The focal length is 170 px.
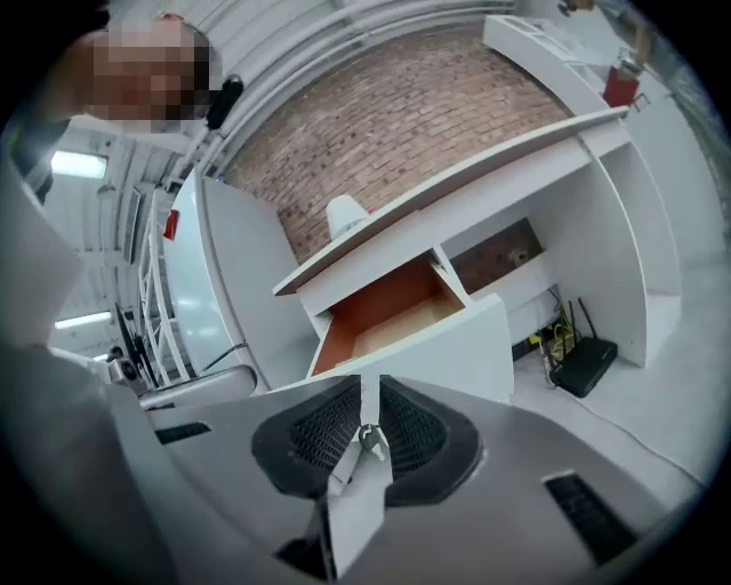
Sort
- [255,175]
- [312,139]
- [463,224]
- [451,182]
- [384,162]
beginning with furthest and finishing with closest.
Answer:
[255,175]
[312,139]
[384,162]
[463,224]
[451,182]

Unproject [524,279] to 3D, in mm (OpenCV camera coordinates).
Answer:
(652, -47, 564)

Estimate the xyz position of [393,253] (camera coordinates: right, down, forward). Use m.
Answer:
(0.051, -0.073, 0.325)

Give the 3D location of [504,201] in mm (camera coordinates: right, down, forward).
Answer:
(266, -173, 259)

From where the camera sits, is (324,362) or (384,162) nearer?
(324,362)

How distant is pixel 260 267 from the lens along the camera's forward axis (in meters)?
0.667

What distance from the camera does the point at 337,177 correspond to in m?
0.893

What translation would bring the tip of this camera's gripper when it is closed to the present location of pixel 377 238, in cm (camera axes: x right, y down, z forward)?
(2.8, -15.6, 22.3)

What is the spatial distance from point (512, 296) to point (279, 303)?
3.196 feet

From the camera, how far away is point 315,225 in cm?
96.3

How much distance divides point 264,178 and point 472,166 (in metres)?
1.429

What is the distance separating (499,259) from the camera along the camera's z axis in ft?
2.243

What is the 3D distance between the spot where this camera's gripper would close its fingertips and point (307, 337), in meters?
0.691

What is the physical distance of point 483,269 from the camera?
71.2 cm

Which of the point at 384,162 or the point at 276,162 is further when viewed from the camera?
the point at 276,162

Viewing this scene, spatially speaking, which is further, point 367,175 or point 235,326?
point 367,175

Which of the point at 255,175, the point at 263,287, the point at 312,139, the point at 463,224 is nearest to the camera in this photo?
the point at 463,224

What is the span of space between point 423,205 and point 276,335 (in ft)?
2.038

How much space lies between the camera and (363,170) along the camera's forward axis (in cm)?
84.4

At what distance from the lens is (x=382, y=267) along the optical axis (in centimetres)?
33.4

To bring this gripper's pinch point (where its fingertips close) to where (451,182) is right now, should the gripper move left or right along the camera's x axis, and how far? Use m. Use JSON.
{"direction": "right", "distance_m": 0.151}

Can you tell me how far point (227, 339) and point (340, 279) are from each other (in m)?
0.408

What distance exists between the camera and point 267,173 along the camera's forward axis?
1.046 meters

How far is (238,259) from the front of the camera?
1.873 feet

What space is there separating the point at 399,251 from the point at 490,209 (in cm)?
19.9

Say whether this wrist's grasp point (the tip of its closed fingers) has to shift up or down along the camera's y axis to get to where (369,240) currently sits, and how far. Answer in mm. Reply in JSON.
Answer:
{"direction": "up", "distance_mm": 153}

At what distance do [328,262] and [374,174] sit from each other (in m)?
0.763
